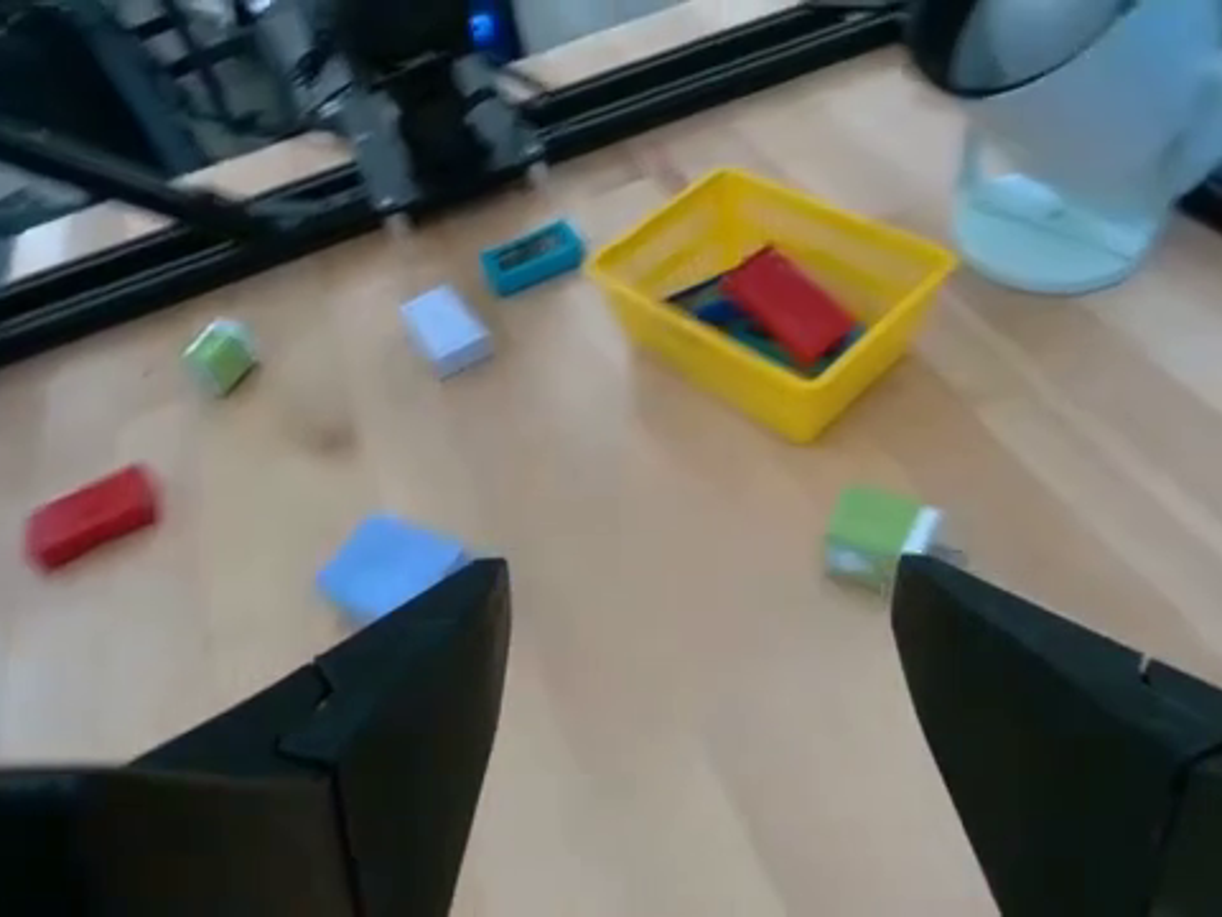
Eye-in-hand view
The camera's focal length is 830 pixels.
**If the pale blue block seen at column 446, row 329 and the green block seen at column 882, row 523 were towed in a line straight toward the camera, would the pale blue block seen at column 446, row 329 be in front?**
no

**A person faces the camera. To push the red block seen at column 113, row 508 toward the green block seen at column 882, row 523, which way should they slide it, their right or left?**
left

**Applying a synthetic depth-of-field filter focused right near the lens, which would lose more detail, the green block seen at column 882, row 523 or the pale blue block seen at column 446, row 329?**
the pale blue block

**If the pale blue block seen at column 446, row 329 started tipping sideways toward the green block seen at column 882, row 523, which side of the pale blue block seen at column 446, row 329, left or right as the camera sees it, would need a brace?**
right

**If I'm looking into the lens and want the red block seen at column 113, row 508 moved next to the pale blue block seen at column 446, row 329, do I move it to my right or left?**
left

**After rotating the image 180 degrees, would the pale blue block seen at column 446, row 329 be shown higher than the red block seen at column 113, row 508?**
no

